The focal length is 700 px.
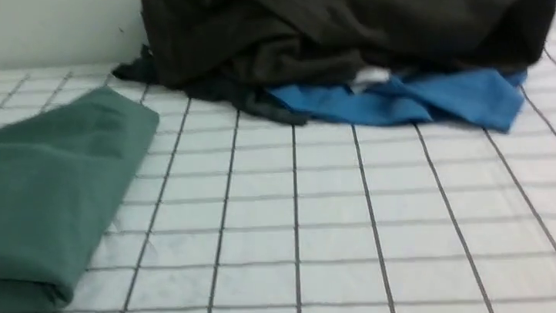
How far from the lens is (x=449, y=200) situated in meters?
0.47

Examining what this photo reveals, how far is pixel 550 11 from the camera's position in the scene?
1.976 ft

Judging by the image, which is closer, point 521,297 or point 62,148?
point 521,297

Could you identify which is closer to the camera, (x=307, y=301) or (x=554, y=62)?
(x=307, y=301)

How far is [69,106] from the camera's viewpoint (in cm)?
53.3

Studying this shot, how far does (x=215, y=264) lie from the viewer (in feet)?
1.39

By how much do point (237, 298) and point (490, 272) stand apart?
0.465 ft

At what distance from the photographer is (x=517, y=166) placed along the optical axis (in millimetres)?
511

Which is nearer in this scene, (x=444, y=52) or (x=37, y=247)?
(x=37, y=247)

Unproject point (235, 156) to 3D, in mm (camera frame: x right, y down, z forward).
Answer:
(-34, 0, 556)

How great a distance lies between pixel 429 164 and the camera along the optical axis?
0.52 metres

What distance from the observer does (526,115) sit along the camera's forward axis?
0.59m

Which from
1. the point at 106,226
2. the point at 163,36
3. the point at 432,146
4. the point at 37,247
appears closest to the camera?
the point at 37,247

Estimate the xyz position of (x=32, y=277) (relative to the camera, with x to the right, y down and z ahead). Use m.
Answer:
(-0.133, 0.066, 0.368)

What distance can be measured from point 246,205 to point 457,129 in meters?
0.19

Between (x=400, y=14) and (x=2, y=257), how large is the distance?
383 mm

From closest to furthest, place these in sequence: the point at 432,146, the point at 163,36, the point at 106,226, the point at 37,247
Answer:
1. the point at 37,247
2. the point at 106,226
3. the point at 432,146
4. the point at 163,36

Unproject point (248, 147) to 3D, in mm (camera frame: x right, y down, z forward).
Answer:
(-24, -7, 566)

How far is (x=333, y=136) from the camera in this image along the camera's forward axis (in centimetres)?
57.6

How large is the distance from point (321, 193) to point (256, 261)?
0.09 metres

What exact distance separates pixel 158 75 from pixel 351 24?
0.649ft

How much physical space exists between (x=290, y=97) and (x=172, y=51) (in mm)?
133

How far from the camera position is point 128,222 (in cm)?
47.2
